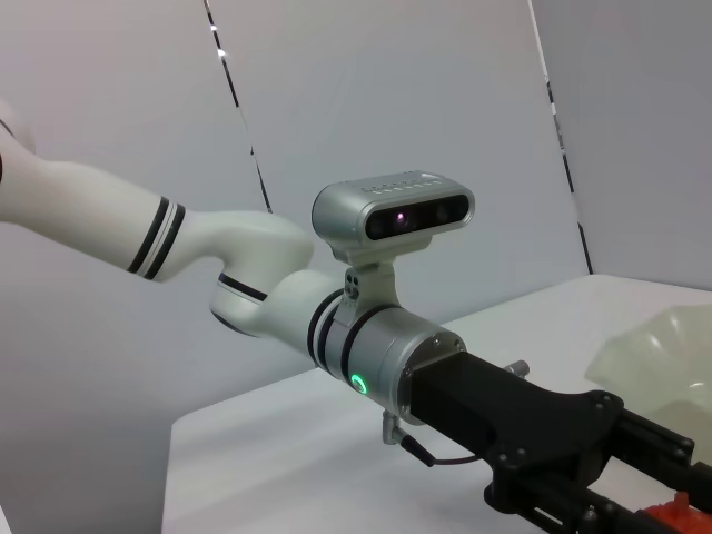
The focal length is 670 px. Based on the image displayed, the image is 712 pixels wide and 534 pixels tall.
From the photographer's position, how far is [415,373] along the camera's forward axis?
13.83 inches

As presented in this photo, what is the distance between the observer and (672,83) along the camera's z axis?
27.33 inches

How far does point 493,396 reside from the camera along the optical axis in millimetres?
327

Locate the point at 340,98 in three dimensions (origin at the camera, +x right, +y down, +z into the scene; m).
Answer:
(-0.028, -0.216, 0.855)

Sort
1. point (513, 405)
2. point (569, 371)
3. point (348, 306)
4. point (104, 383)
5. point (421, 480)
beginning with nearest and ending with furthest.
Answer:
point (513, 405) < point (348, 306) < point (421, 480) < point (569, 371) < point (104, 383)

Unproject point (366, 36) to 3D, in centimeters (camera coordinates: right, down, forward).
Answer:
(0.4, -29.2, 85.1)

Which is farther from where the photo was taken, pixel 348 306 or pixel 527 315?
pixel 527 315

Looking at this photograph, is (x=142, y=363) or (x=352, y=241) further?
(x=142, y=363)

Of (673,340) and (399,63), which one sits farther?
(399,63)

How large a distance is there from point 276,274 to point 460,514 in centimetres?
20.2

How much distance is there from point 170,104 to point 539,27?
1.573ft

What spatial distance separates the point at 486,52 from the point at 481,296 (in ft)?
1.06

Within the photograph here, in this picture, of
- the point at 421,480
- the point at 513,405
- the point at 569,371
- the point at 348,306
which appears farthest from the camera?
the point at 569,371

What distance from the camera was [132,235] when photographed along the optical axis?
1.412ft

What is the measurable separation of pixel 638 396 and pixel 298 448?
30.0cm

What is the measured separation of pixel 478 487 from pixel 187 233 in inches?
10.38

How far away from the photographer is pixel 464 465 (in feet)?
1.66

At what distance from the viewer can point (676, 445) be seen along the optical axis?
0.30 m

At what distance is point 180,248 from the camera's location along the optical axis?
1.455ft

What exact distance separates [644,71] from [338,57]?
0.36 m

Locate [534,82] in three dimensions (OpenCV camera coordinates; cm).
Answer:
(22.7, -24.7, 90.1)

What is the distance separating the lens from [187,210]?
0.46m

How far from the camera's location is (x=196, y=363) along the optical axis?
827 millimetres
